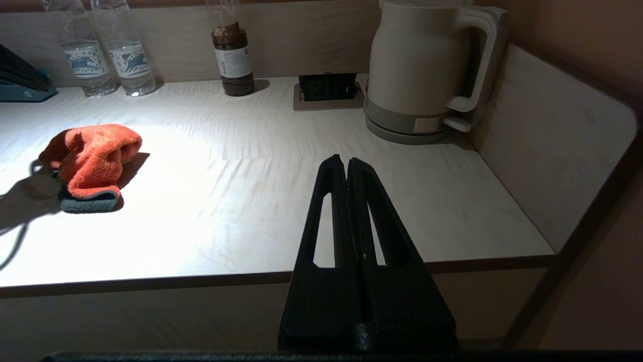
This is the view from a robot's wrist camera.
As the image shows it, is the orange-red cloth at pixel [88, 151] left or right of the white care label?
Left.
Imagine the robot picked up the white care label and placed it at the orange-red cloth at pixel [88, 151]. Would it have moved the object closer to the camera or farther from the camera?
Closer.
Considering only the image's vertical axis, to reach the orange-red cloth at pixel [88, 151], which way does the white care label need to move?
Down.
Would the gripper, opening to 9.8 centimeters, be too small for the white care label? Answer yes or no.
No.
